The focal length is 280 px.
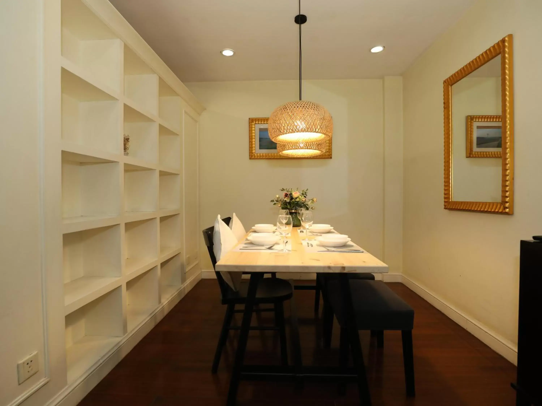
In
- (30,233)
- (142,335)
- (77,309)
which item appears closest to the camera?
(30,233)

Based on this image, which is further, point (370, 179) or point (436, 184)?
point (370, 179)

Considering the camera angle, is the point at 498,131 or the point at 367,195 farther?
the point at 367,195

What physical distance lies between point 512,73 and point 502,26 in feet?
1.24

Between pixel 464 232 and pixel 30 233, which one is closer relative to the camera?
pixel 30 233

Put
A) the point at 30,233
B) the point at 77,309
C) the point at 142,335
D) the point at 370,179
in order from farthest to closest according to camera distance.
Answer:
the point at 370,179 → the point at 142,335 → the point at 77,309 → the point at 30,233

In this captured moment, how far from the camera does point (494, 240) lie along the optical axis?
2.01 metres

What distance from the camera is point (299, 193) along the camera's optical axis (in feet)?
9.22

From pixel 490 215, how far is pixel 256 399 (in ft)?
6.63

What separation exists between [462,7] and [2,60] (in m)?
3.01

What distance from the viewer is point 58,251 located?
1.38 metres

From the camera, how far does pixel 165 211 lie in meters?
2.71

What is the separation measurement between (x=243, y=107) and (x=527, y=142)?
289 cm

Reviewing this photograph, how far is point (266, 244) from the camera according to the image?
1726 mm

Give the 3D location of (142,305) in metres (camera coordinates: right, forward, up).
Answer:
(-1.15, 2.48, -0.91)

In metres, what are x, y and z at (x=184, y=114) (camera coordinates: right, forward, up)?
(-0.98, 3.17, 1.01)

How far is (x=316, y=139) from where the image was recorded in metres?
2.50

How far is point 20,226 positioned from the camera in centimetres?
119

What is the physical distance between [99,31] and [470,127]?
278 centimetres

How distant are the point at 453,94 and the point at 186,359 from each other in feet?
9.93

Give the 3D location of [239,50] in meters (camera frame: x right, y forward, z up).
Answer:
(-0.33, 2.89, 1.58)

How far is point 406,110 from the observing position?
3400 mm

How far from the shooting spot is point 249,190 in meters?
3.69
